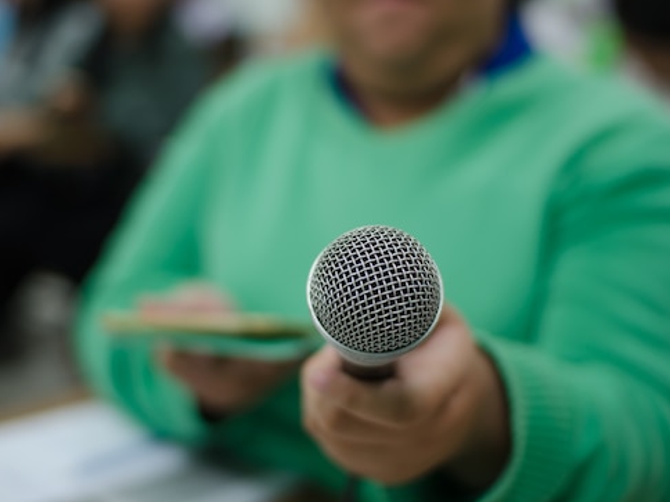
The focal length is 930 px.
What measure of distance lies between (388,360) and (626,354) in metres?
0.29

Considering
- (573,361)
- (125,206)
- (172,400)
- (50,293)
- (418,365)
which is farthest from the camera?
(50,293)

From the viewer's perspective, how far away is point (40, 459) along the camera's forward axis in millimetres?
784

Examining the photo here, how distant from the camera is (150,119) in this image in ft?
8.87

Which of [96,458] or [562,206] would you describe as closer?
[562,206]

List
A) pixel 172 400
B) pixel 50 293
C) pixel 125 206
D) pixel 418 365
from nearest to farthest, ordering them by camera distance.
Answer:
pixel 418 365 → pixel 172 400 → pixel 125 206 → pixel 50 293

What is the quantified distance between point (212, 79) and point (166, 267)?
2313mm

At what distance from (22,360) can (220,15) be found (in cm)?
232

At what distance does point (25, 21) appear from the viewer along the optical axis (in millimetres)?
3259

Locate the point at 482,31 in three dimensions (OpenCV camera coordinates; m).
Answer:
(0.11, -0.16, 0.69)

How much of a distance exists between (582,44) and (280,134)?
7.08 feet

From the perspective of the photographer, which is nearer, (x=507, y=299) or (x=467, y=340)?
(x=467, y=340)

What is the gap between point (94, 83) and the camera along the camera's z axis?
2.79 m

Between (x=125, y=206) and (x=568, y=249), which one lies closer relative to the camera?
(x=568, y=249)

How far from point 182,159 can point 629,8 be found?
1.27m

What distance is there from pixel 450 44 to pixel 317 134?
0.15m

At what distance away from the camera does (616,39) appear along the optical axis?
7.33 ft

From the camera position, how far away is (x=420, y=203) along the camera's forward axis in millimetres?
640

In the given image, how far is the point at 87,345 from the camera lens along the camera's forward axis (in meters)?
0.90

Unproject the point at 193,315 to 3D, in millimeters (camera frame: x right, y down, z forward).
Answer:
(-97, 45, 638)

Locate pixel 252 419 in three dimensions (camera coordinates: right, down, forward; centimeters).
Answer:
(-7, 14, 77)

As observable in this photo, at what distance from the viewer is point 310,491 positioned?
75 cm

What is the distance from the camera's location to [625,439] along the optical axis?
534mm
